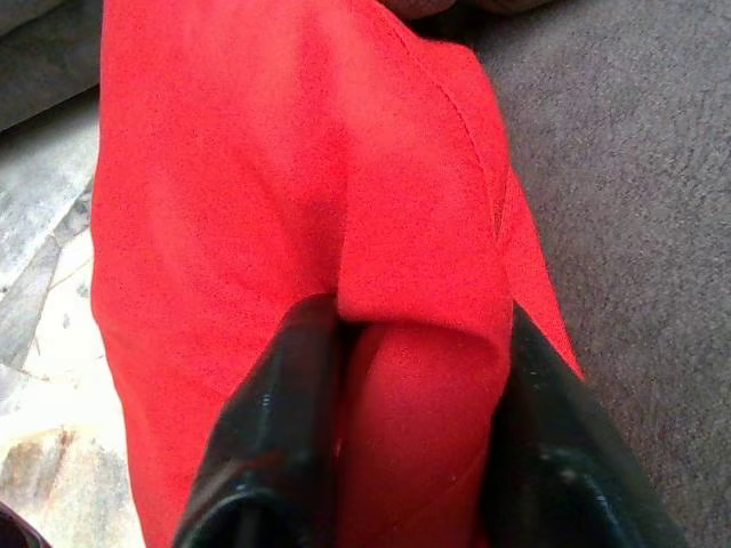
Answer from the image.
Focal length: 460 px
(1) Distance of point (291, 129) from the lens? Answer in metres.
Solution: 0.095 m.
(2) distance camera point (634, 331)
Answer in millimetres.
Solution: 104 mm.
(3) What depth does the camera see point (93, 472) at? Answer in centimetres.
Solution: 57.1 cm.
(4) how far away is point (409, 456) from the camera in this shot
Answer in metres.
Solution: 0.063 m.
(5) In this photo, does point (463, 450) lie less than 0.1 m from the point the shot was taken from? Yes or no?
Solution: Yes.
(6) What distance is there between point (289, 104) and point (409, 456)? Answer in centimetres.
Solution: 7.3 cm.
